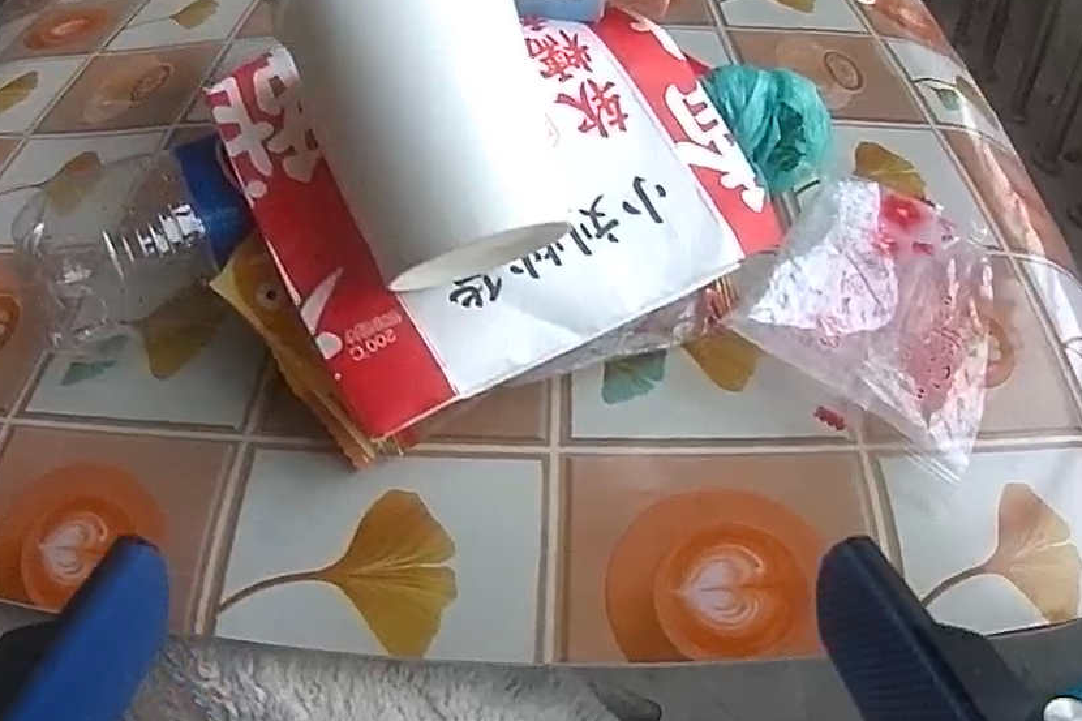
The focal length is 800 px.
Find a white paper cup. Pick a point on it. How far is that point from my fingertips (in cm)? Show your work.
Where the fingertips would meet: pixel (482, 535), depth ≈ 13.1 cm
White paper cup: pixel (420, 89), depth ≈ 18.4 cm
Forward = object depth - fingertip depth = 18.4 - 13.1 = 5.3 cm
Right of the fingertips ≈ -1.5 cm
Down from the fingertips ≈ -9.1 cm
Total distance = √(forward² + right² + down²) = √(5.3² + (-1.5)² + (-9.1)²) = 10.6 cm
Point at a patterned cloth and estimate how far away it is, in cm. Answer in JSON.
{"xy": [652, 507], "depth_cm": 22.4}
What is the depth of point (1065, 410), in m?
0.232
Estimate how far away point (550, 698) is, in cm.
22.6
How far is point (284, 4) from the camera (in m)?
0.189
